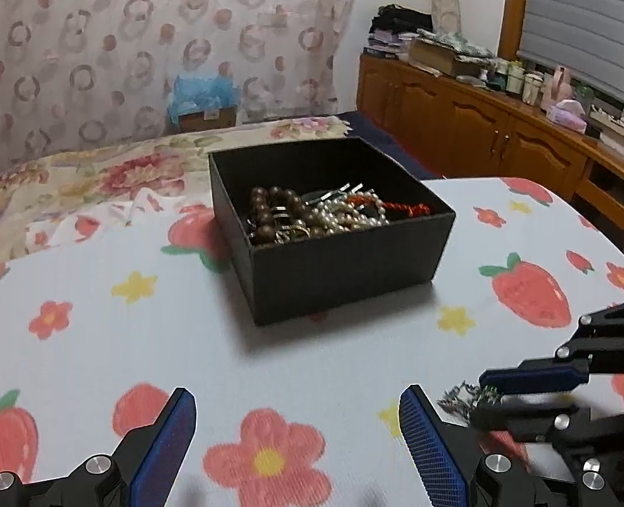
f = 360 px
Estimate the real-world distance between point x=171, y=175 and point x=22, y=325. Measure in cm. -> Somewhere around 86.6 centimeters.
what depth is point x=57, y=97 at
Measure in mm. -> About 1411 millimeters from the camera.
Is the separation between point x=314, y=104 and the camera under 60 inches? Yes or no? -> no
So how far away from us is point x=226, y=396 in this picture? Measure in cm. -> I'd say 16.4 centimeters.
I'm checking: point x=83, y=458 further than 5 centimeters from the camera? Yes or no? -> yes
